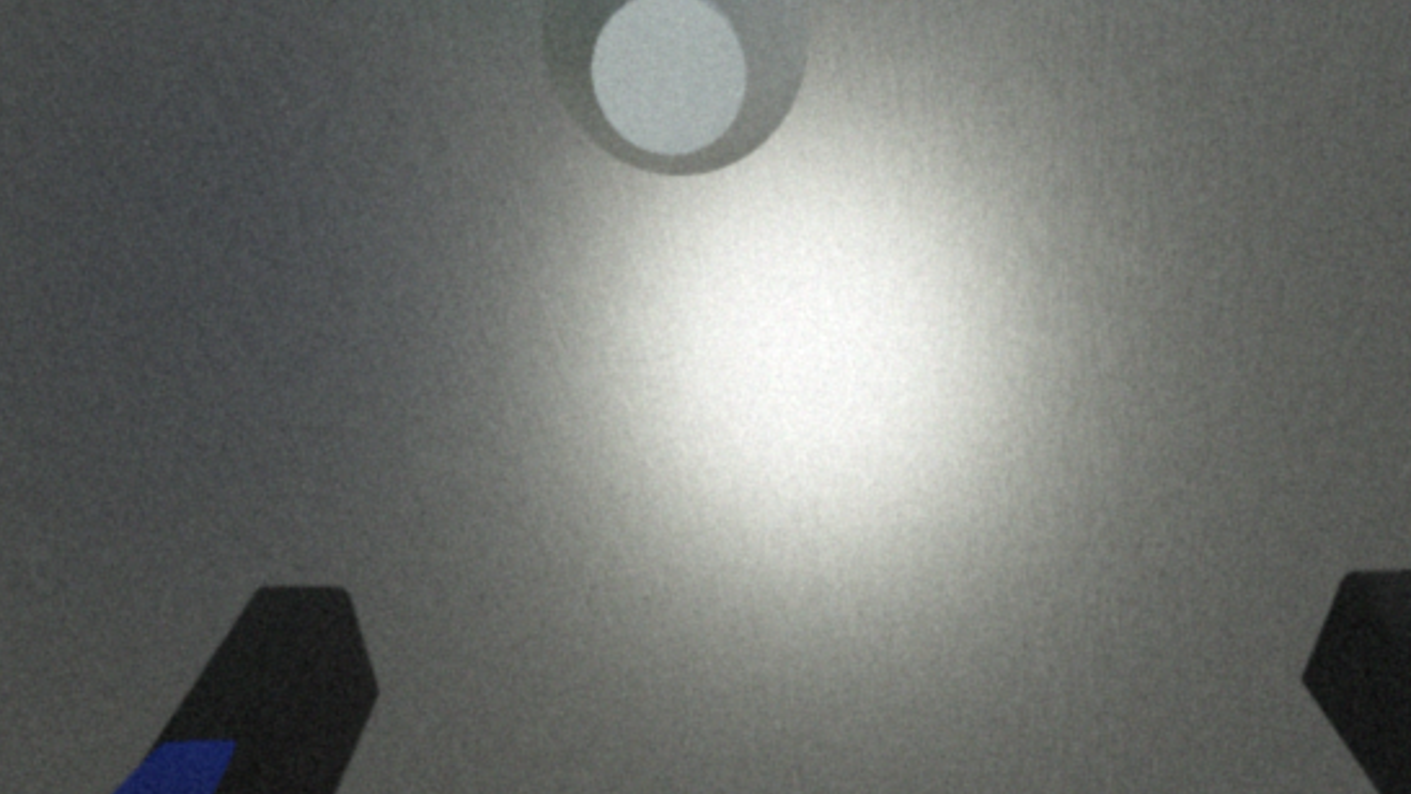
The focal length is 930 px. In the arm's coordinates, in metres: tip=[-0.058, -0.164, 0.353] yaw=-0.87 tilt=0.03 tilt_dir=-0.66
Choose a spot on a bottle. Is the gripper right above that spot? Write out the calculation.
Bottle: pixel (675, 65)
Going straight down, the gripper lands at: (752, 111)
Error right in the image ~ -0.020 m
Error up in the image ~ 0.039 m
Image right, in the arm's axes = (cos(yaw), sin(yaw)) = (cos(-0.87), sin(-0.87)) = (0.645, -0.764)
Image up, in the arm's axes = (-sin(yaw), cos(yaw)) = (0.764, 0.645)
Move = error right * image right + error up * image up = -0.020 * (0.645, -0.764) + 0.039 * (0.764, 0.645) = (0.017, 0.040) m
Target = tip + move = (-0.058, -0.164) + (0.017, 0.040) = (-0.041, -0.124) m
Length of the move = sqrt(0.017**2 + 0.040**2) = 0.043 m
Lined up (within 0.02 m)? 0.043 >= 0.02, so no
